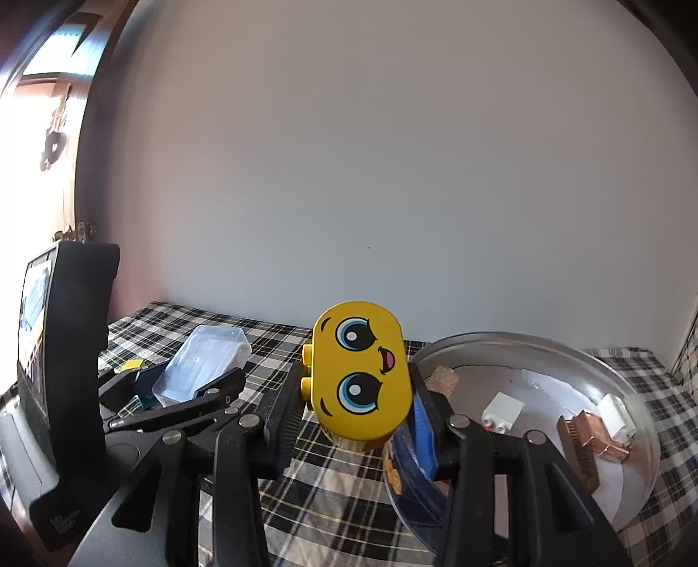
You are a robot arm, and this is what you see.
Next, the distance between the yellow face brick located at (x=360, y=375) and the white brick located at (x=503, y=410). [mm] approximately 182 mm
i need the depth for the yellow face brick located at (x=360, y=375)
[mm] approximately 98 mm
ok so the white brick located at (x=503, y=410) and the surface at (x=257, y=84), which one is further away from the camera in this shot the surface at (x=257, y=84)
